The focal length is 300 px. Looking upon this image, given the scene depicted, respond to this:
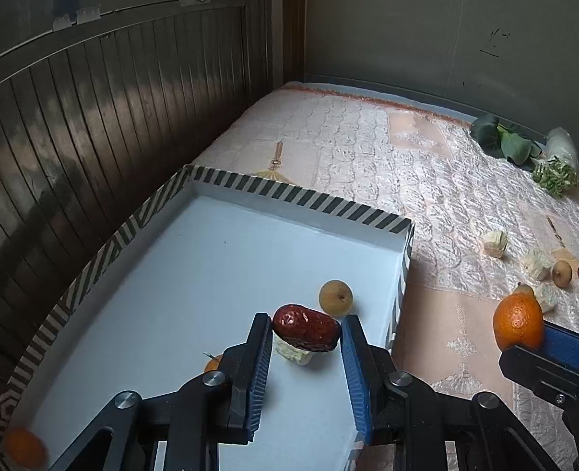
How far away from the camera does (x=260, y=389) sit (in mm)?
84

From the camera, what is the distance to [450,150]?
39.4 cm

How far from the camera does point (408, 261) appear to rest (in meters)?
0.195

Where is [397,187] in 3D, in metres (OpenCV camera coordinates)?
(0.124, -0.056, 0.321)

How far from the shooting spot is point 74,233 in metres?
0.253

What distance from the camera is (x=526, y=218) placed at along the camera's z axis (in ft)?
0.965

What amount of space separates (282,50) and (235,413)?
0.702 metres

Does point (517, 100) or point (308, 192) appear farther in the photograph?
point (517, 100)

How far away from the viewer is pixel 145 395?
0.525 feet

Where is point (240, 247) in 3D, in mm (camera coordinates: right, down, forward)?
(-42, 10, 253)

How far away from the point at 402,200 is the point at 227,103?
370 mm

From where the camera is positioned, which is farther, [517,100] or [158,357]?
[517,100]

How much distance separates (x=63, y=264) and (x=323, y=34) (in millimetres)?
731

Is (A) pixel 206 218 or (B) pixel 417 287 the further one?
(A) pixel 206 218

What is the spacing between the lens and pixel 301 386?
170 millimetres

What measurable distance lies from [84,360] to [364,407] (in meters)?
0.211

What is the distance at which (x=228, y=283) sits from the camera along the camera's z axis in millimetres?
227
